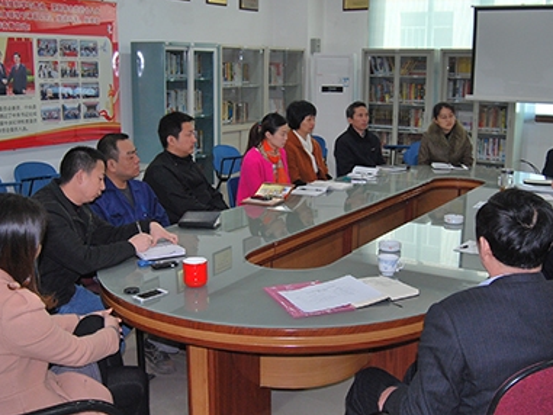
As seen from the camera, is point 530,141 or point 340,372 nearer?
point 340,372

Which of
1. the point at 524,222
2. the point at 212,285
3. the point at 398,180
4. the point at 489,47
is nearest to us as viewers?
the point at 524,222

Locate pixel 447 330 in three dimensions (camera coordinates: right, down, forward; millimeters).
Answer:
(411, 294, 1506)

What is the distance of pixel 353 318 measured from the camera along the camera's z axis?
213cm

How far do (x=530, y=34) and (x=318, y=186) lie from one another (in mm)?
4299

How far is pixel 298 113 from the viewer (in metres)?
5.19

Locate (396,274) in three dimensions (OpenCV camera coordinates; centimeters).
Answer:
(49, 28, 257)

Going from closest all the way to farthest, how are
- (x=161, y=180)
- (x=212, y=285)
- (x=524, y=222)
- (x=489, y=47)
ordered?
1. (x=524, y=222)
2. (x=212, y=285)
3. (x=161, y=180)
4. (x=489, y=47)

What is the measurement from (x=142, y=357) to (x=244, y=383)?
887mm

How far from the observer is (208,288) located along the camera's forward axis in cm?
239

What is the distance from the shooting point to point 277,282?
2.46 metres

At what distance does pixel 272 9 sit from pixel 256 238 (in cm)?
634

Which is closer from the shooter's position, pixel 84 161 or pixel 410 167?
pixel 84 161

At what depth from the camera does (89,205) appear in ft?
11.2

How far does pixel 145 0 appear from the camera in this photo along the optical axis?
670 centimetres

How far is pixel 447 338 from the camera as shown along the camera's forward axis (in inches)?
59.3

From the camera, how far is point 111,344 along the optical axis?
1980 millimetres

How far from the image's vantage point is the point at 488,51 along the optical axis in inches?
298

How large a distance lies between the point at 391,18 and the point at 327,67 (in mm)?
1066

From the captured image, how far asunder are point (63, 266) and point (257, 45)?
5808 millimetres

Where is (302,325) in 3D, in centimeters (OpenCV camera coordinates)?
(9, 39, 206)

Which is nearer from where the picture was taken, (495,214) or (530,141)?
(495,214)

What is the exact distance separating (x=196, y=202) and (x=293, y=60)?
16.8 feet
